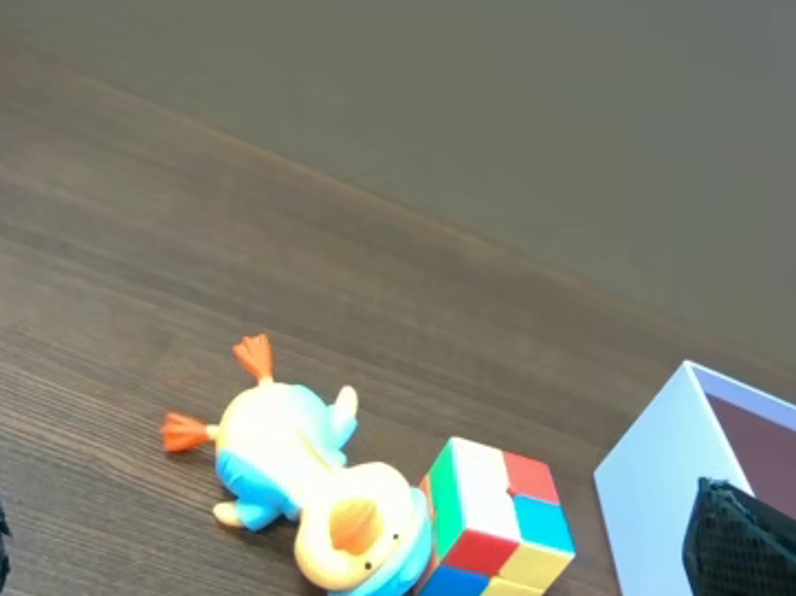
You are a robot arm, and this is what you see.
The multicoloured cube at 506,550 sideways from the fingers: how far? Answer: right by 2.5in
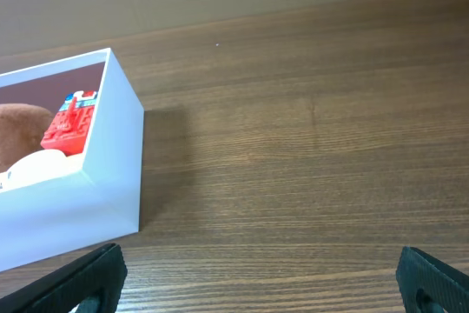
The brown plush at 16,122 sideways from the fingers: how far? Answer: left by 9.1in
